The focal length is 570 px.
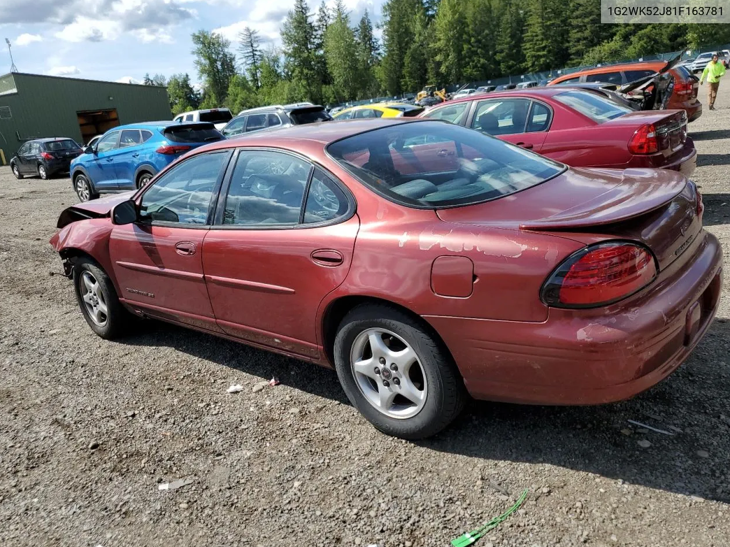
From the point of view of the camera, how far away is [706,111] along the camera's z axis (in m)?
19.0

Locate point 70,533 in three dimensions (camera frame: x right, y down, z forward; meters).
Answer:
(-1.32, 1.17, 2.55)

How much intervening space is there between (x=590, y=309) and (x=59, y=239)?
170 inches

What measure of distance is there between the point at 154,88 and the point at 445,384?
1958 inches

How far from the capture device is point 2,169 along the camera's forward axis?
30.6 meters

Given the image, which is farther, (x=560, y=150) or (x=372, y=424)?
(x=560, y=150)

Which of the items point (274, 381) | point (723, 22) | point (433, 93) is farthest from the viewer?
point (723, 22)

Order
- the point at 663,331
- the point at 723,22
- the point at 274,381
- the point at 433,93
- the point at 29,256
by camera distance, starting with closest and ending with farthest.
1. the point at 663,331
2. the point at 274,381
3. the point at 29,256
4. the point at 433,93
5. the point at 723,22

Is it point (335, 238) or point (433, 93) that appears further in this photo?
point (433, 93)

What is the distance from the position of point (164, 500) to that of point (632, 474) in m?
2.15

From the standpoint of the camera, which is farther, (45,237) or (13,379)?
(45,237)

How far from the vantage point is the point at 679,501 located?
90.7 inches

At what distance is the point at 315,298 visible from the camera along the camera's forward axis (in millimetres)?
2994

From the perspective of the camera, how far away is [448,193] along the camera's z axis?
9.44 ft

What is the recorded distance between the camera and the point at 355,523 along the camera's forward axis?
2422mm

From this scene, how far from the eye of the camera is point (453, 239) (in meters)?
2.50

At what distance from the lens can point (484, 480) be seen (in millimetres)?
2584

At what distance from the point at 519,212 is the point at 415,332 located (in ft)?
2.39

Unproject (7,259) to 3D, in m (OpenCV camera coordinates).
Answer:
(-5.07, -0.19, 8.05)

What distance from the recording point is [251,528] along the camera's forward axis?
8.08 feet

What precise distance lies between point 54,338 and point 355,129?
334cm

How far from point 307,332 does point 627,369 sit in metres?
1.62

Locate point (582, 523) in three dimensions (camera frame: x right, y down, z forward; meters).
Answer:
(0.87, 1.00, 2.26)
